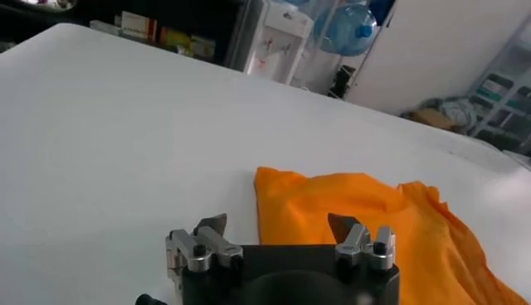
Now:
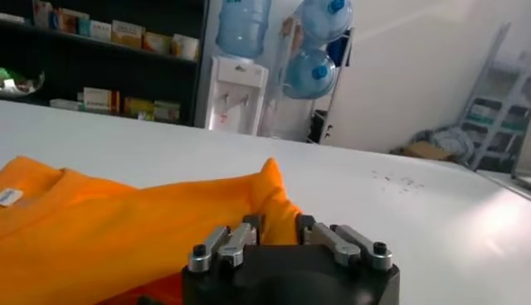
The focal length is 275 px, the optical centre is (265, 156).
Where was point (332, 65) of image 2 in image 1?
[373, 23]
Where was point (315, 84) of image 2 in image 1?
[355, 42]
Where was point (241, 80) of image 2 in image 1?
[286, 28]
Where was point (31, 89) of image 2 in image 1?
[69, 6]
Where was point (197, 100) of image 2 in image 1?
[235, 41]
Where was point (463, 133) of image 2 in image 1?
[470, 105]
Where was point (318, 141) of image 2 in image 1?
[342, 96]
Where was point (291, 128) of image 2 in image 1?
[315, 78]
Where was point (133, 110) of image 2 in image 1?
[169, 42]
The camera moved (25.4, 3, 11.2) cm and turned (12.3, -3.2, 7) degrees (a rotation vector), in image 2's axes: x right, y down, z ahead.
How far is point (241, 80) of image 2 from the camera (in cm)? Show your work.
Same point in image 1: (286, 28)
Lens distortion: small
With the camera's turn undone = (286, 28) rotated by (-12.3, 3.2, -7) degrees = (288, 91)
Parallax in x = 288 - 241 = 47 px
Pixels from centre = 288 - 265 = 23 px
Depth = (focal length * move right - pixels from centre * move ahead) / parallax = (275 * 25.4 - 23 * 11.2) / 47 = (6985 - 257.6) / 47 = 6727.4 / 47 = 143.1 cm
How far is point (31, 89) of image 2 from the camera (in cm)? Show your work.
Same point in image 1: (69, 6)
Lens distortion: small
With the camera's turn undone = (69, 6) rotated by (-12.3, 3.2, -7) degrees = (93, 100)
Parallax in x = 93 - 31 = 62 px
Pixels from centre = 93 - 265 = -172 px
Depth = (focal length * move right - pixels from centre * move ahead) / parallax = (275 * 25.4 - (-172) * 11.2) / 62 = (6985 - (-1926.4)) / 62 = 8911.4 / 62 = 143.7 cm
